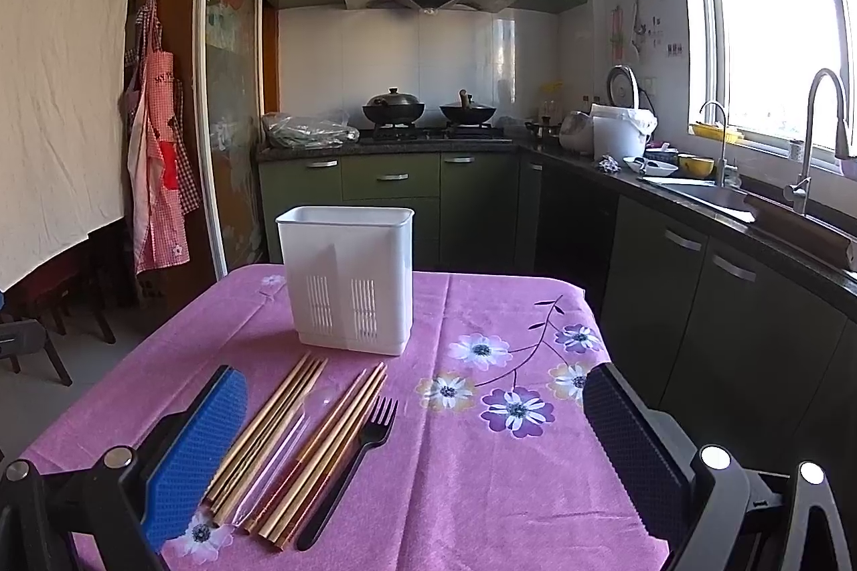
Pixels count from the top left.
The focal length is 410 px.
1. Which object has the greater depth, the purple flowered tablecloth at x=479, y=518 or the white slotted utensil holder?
It would be the white slotted utensil holder.
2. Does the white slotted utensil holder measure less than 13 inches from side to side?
yes
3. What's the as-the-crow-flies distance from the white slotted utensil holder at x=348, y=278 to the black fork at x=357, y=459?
~7.5 inches
